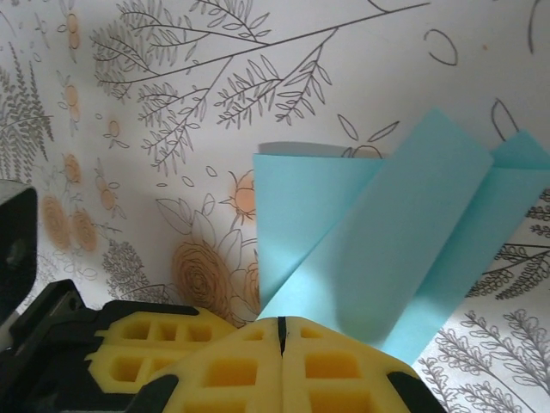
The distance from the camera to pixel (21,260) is 110 mm.
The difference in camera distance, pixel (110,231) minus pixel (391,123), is 101 mm.
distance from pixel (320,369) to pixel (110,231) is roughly 163 mm
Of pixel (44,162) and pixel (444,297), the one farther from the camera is pixel (44,162).
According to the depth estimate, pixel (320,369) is 73 mm from the camera.
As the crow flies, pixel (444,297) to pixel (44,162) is 250 mm.
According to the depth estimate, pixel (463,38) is 79 mm from the camera.
